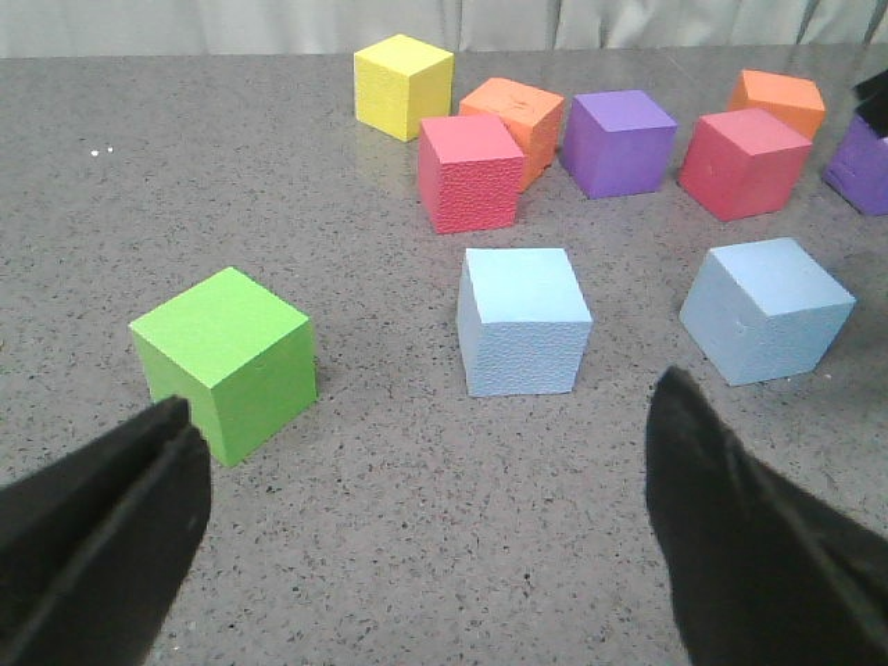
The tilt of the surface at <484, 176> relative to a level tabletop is 89 deg.
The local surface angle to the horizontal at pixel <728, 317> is 90 deg.
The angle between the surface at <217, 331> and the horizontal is 0 deg.
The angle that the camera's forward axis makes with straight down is 45 deg.
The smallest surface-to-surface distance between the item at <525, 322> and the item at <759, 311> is 3 in.
